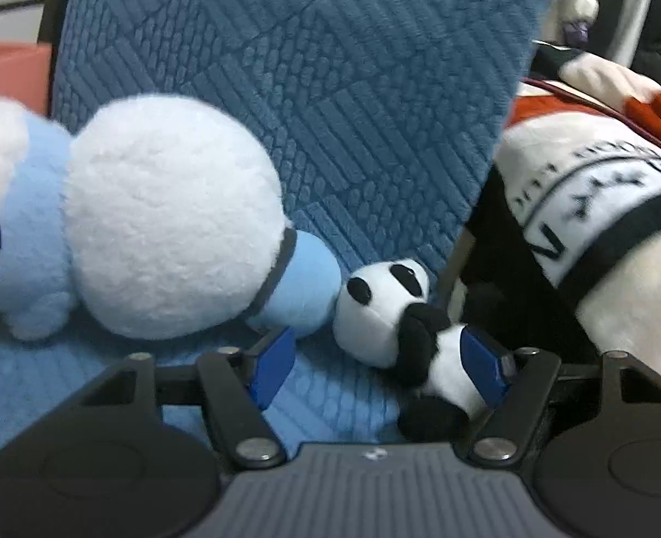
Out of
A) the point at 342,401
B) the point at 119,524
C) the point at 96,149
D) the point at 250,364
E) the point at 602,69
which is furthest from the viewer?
the point at 602,69

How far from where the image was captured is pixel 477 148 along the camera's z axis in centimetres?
23.2

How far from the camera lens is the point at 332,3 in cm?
20.7

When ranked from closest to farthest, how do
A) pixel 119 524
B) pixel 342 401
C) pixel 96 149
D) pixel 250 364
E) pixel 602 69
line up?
1. pixel 119 524
2. pixel 250 364
3. pixel 96 149
4. pixel 342 401
5. pixel 602 69

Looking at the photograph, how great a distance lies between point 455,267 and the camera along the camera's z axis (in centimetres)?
27.2

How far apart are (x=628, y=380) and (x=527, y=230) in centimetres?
15.9

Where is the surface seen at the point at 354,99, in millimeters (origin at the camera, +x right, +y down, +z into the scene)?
(13, -105, 236)

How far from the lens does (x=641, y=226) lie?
14.2cm

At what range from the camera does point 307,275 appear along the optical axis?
0.661ft

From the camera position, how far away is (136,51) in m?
0.231

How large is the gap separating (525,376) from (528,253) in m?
0.150

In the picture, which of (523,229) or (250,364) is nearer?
(250,364)

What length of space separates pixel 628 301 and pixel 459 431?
0.339 ft

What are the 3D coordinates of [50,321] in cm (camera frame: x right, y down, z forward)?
(-13.7, 2.9, 16.2)

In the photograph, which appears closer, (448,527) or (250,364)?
(448,527)

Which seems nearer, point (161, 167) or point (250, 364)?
point (250, 364)

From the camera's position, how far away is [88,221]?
145 millimetres

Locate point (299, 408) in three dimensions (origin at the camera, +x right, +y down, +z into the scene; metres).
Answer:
(-0.017, 0.070, 0.195)

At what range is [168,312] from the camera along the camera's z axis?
0.546 feet

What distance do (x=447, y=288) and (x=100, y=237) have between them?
218 mm

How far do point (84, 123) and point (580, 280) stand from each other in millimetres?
336

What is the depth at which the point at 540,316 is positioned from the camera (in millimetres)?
177

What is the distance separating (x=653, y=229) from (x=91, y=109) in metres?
0.357
